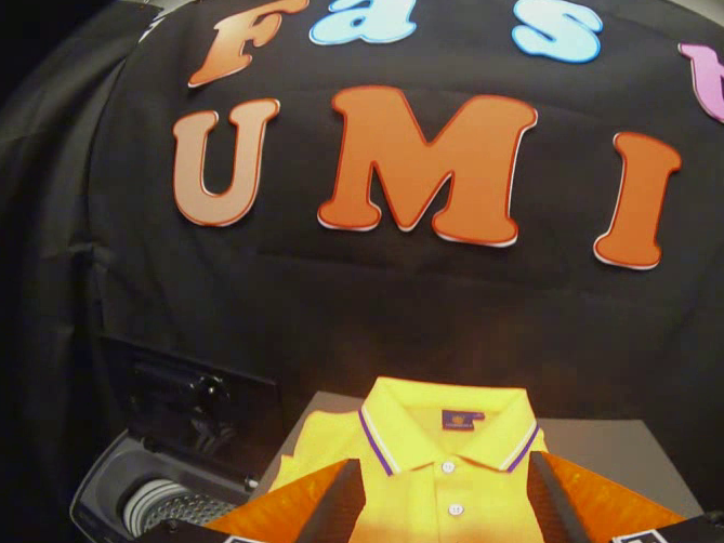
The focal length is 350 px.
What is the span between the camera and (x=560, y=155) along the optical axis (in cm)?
54.5

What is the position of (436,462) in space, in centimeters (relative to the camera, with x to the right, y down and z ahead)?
(5.2, 17.5, 23.5)

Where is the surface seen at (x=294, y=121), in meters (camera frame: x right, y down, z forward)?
(-0.162, -0.366, 0.671)

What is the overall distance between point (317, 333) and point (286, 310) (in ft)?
0.297

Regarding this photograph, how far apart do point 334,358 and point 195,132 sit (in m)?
0.742

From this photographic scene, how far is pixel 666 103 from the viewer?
17.46 inches

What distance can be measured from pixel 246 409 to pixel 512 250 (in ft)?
1.774

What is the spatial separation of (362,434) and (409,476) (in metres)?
0.068

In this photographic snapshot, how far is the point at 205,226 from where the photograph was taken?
2.567 ft

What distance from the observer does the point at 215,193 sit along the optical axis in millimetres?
759

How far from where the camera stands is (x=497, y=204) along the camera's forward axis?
0.596m

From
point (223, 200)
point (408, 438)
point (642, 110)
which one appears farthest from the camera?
point (223, 200)

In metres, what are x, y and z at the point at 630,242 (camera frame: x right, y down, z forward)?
(0.514, -0.084, 0.534)

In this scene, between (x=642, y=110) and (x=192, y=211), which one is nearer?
(x=642, y=110)

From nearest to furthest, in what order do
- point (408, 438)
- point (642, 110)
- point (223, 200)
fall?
point (408, 438) → point (642, 110) → point (223, 200)

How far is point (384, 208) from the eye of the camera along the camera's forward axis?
655 mm

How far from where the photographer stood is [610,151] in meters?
0.512

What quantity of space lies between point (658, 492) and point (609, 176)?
619mm

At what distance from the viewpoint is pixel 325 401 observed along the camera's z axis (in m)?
0.342

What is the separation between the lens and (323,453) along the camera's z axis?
0.252 m

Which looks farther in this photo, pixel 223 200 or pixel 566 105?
pixel 223 200

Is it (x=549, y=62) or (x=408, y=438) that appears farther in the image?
(x=549, y=62)

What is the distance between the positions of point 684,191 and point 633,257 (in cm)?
22.2
